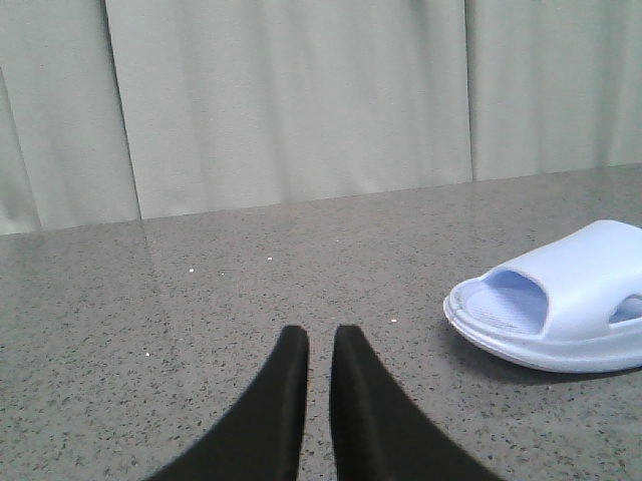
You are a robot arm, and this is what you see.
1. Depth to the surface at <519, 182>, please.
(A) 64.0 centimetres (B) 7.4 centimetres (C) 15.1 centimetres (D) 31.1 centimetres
A
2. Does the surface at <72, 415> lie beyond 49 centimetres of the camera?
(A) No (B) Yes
A
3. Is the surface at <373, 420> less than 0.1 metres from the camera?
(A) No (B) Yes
B
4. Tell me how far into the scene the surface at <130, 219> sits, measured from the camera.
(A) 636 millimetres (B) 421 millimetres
A
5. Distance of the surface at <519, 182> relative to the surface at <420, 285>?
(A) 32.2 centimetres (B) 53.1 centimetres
A
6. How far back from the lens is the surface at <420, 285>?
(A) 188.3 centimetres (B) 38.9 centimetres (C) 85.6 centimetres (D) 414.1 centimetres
B
